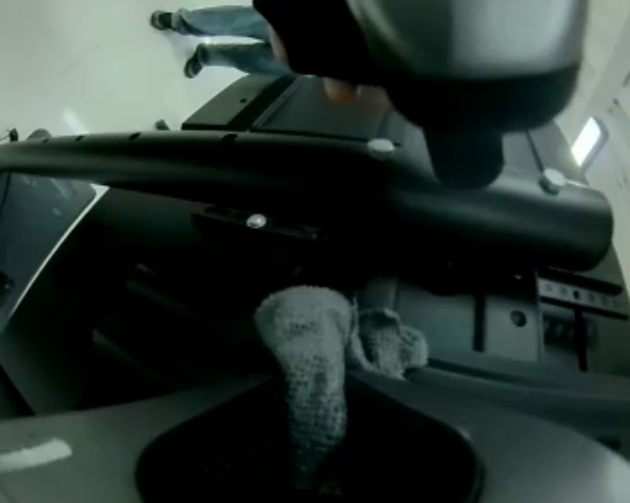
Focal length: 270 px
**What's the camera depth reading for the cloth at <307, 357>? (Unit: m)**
0.093 meters

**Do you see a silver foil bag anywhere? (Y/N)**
N

